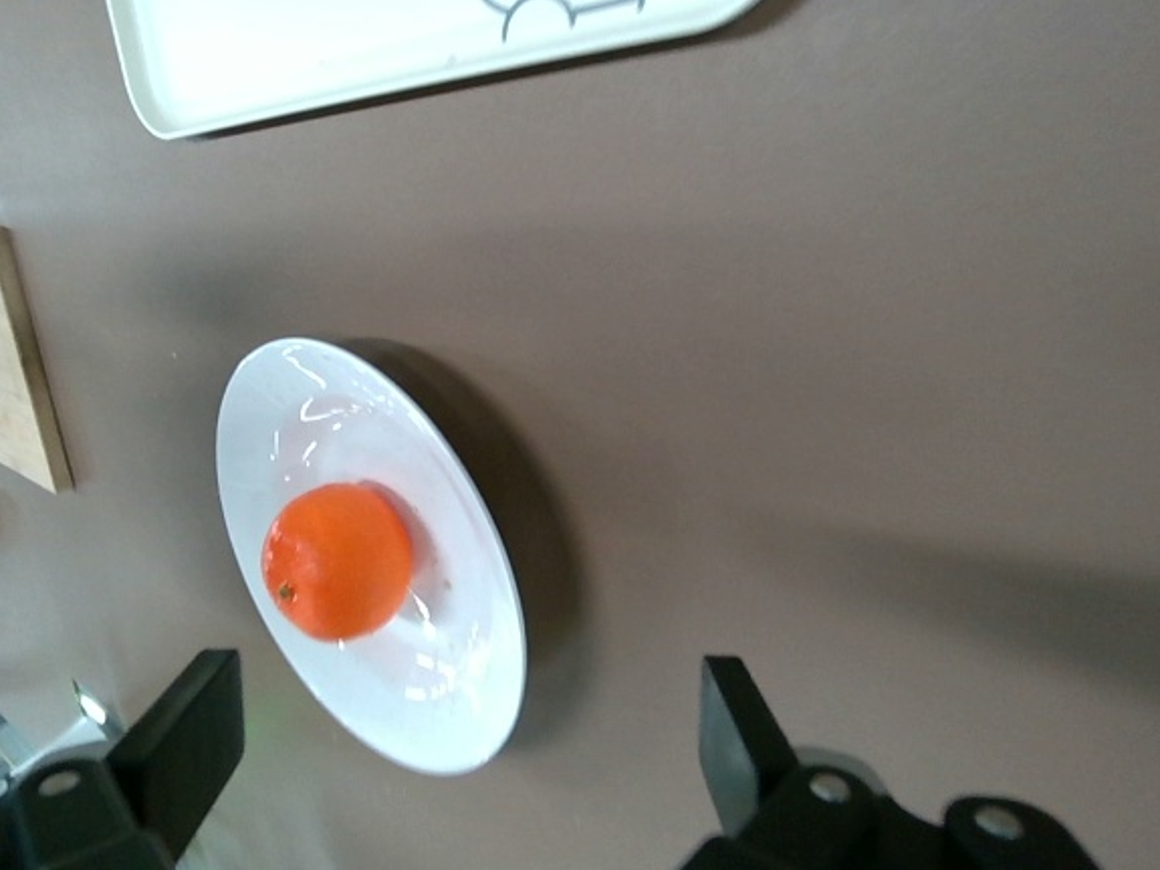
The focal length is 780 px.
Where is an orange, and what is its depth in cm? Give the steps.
Location: (337, 546)
Endpoints: (305, 495), (372, 631)
Apparent span = sqrt((372 - 305)**2 + (631 - 495)**2) = 152 px
Real span ~ 7.1 cm
Distance = focal length * real span / apparent span = 780 * 7.1 / 152 = 36.4 cm
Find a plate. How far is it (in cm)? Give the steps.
Location: (428, 689)
Endpoints: (266, 346), (475, 765)
Apparent span = sqrt((475 - 266)**2 + (765 - 346)**2) = 468 px
Real span ~ 21.4 cm
Distance = focal length * real span / apparent span = 780 * 21.4 / 468 = 35.7 cm
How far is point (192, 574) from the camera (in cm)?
58.4
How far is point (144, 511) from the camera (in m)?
0.610
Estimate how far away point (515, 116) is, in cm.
28.0
